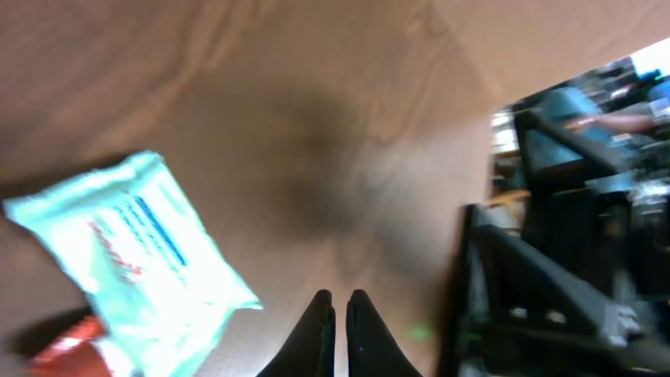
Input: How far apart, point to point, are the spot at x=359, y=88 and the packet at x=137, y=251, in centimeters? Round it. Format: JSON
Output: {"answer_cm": 32}
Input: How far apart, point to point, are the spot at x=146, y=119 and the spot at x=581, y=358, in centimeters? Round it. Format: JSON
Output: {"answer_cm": 31}
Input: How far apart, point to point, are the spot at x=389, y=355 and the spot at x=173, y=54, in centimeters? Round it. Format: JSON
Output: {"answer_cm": 29}
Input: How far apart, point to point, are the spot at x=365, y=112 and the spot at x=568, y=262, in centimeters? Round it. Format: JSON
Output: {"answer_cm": 28}
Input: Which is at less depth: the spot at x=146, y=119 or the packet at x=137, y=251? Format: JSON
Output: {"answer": "packet at x=137, y=251"}
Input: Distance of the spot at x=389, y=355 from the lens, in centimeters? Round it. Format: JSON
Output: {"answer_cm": 6}
